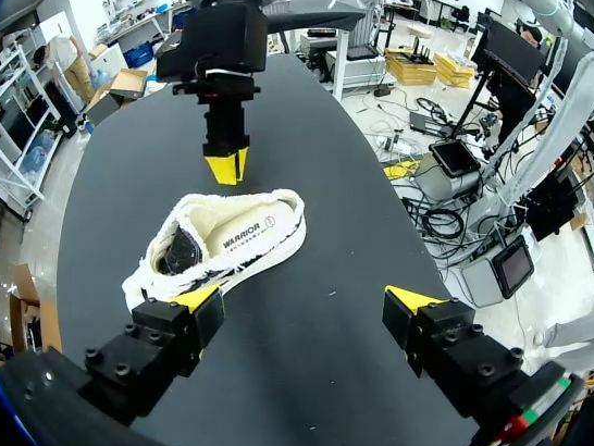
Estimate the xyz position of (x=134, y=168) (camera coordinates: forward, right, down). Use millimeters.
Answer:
(370, -330, -105)

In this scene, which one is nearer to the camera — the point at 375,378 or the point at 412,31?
the point at 375,378

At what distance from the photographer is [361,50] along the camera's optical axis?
1366 millimetres

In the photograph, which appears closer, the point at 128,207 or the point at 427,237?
the point at 128,207

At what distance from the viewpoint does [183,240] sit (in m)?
0.195

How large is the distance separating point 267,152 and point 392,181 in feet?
3.265

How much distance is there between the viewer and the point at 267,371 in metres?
0.226

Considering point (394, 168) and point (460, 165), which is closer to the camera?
point (460, 165)

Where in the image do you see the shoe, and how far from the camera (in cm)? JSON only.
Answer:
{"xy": [231, 242], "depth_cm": 26.4}

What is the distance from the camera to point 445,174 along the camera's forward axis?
844mm

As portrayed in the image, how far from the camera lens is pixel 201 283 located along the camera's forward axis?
8.10 inches

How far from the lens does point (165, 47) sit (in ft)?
2.770

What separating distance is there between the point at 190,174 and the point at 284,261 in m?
0.217

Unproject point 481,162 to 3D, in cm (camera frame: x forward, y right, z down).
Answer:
(84.3, 91.8, -28.6)

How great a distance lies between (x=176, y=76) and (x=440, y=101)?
89.58 inches

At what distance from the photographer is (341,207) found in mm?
312

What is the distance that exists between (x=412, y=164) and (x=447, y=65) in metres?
1.673

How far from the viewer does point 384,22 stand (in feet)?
5.260
